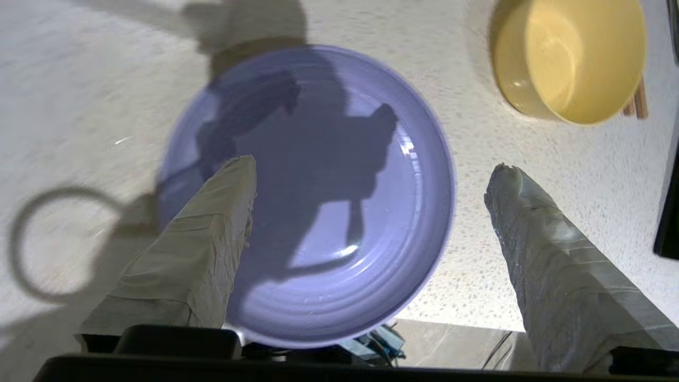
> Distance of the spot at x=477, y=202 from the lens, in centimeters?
28.7 centimeters
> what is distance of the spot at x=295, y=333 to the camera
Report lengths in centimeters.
23.4 centimeters
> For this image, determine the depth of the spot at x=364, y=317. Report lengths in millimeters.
240 millimeters
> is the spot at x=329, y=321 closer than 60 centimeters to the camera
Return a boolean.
true
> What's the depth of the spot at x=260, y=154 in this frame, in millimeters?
235 millimeters
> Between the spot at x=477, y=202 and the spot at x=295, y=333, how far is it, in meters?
0.179 meters
